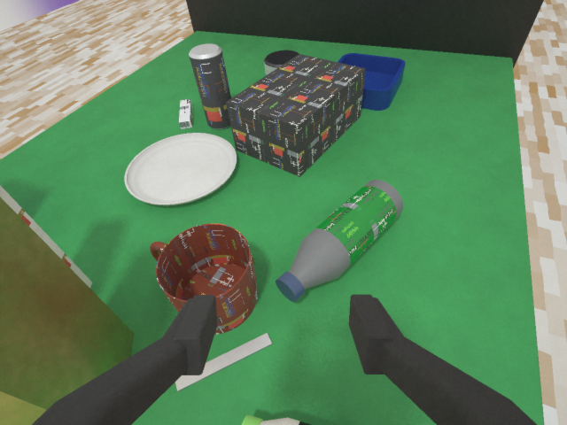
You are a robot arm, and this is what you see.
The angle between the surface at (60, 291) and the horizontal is 90 deg.
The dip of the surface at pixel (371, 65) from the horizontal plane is 90 deg.
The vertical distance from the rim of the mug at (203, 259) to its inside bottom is 2.8 inches.
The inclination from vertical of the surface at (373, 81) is 90 deg.
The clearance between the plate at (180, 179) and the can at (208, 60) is 1.2 inches.
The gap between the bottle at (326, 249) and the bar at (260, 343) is 1.6 inches.
